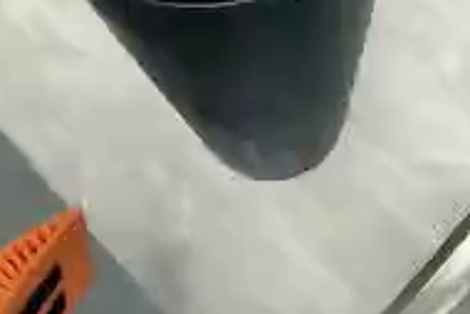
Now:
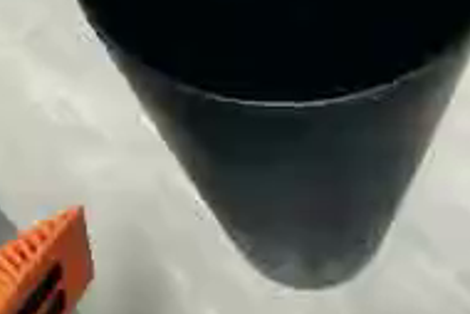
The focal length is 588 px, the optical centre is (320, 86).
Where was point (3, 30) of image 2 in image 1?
out of view
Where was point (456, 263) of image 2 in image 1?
[405, 154]
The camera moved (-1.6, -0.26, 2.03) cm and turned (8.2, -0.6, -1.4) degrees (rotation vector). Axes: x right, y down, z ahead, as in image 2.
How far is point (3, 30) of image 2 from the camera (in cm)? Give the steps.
In image 1: out of view, so can't triangulate
Depth by eye ≈ 31.7 cm
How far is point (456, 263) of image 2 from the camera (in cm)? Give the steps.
In image 1: (405, 154)
Lens distortion: small
Without the rotation = (405, 154) rotated by (-8.2, 0.6, 1.4) degrees = (411, 244)
Disparity in x = 411 − 456 = -45 px
Pixels from centre = 411 − 320 = 91 px
Depth = (focal length × move right − pixels from centre × move ahead) / disparity = (588 × (-1.6) − 91 × 2.03) / (-45) = (-940.8 − 184.73) / (-45) = -1125.53 / (-45) = 25.0 cm
